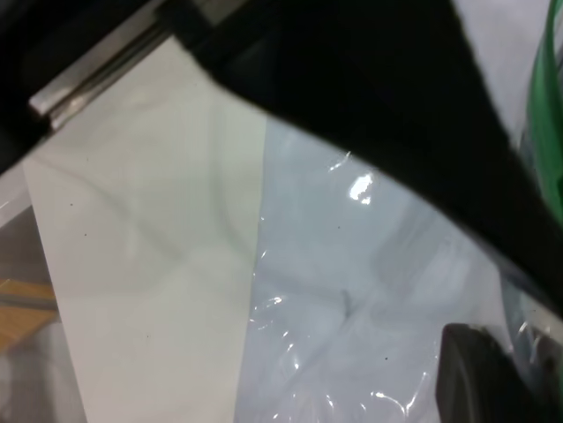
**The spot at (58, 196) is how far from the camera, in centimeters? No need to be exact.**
39 cm

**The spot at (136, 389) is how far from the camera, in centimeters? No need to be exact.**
32 cm

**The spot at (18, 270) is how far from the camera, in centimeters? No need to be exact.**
107 cm

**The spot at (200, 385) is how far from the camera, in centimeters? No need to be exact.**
30 cm

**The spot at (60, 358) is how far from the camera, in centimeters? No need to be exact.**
69 cm

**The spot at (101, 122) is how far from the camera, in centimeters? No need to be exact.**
38 cm

